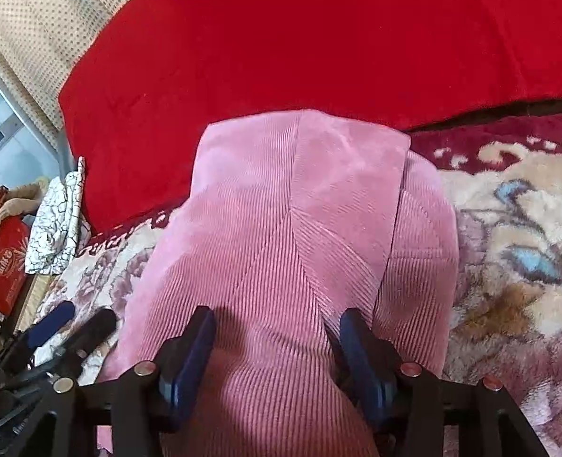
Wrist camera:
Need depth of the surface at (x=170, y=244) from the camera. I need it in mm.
165
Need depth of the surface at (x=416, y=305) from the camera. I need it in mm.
112
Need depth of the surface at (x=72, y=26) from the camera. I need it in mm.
651
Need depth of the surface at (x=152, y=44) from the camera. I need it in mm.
478
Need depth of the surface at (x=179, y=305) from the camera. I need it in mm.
128
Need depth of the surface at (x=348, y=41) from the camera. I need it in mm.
326
